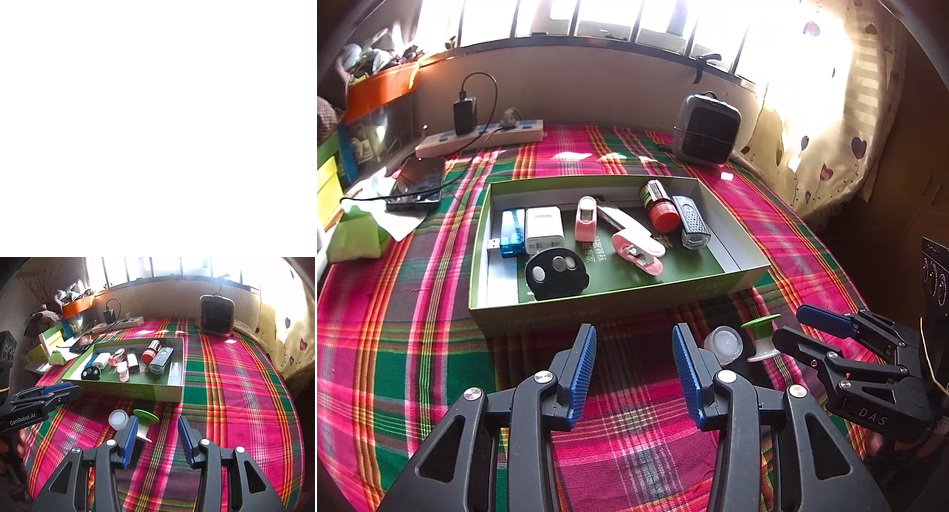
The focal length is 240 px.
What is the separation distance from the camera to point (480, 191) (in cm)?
23.7

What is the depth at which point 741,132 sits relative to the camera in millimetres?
558

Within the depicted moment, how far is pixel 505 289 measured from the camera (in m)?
0.165

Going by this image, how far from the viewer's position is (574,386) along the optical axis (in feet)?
0.242

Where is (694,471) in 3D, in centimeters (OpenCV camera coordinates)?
(3.8, 12.6, 10.7)

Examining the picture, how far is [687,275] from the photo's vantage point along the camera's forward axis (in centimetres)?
21.5

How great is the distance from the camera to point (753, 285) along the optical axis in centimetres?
21.6

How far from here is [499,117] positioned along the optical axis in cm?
42.1

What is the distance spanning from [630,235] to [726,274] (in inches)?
3.31

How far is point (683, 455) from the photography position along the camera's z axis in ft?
0.373

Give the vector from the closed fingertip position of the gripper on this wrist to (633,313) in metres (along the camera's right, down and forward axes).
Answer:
(0.001, -0.002, 0.040)

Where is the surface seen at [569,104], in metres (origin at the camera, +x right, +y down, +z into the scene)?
(-0.143, -0.372, 0.450)

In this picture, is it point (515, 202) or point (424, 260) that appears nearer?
point (424, 260)

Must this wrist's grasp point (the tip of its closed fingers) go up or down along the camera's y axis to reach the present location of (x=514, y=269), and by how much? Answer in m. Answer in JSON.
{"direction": "up", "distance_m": 0.034}

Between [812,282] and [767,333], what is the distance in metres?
0.165

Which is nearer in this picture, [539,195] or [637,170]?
[539,195]

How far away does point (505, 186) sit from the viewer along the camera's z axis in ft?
0.677

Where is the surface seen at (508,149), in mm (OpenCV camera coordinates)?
(-207, -198, 334)

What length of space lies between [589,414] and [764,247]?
27.2 centimetres

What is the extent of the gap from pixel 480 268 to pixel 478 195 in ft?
0.439

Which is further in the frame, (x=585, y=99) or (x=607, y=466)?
(x=585, y=99)

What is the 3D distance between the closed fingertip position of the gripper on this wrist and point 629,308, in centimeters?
3.3

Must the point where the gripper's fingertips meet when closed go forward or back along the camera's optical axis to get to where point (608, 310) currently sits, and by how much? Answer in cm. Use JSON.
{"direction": "forward", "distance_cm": 2.5}

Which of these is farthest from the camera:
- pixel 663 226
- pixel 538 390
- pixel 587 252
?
pixel 663 226

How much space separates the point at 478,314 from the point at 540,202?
5.88 inches

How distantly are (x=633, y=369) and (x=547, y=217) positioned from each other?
0.460 ft

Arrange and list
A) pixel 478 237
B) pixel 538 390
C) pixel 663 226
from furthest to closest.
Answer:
pixel 663 226, pixel 478 237, pixel 538 390
